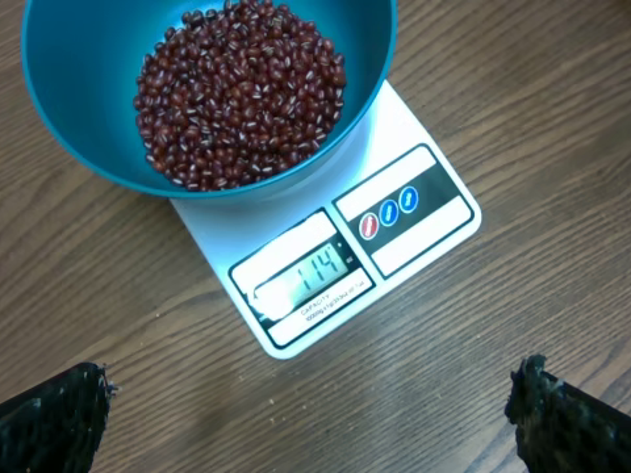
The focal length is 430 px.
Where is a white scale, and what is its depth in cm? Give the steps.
Pixel: (309, 250)
Opposite edges: (222, 285), (438, 147)
Span in pixels = √((438 - 222)² + (285 - 147)²) = 256 px
Actual span ≈ 15.3 cm
Distance = focal length · actual span / span in pixels = 430 · 15.3 / 256 = 25.7 cm
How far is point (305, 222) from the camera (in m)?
0.25
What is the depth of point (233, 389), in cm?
25.4
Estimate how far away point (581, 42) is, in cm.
29.1
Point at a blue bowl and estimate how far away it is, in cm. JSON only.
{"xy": [91, 38], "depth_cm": 22.0}
